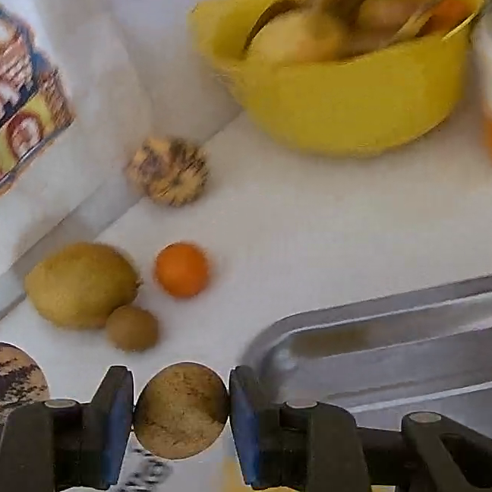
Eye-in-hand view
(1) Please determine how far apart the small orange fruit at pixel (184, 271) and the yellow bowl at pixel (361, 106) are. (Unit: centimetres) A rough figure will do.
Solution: About 15 centimetres
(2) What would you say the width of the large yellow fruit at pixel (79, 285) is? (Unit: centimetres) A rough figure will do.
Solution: About 6 centimetres
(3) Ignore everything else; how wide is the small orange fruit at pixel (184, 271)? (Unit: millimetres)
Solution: About 33 millimetres
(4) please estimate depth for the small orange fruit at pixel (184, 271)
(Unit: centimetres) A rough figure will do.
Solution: About 34 centimetres
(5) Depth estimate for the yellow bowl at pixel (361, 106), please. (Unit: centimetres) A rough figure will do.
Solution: About 32 centimetres
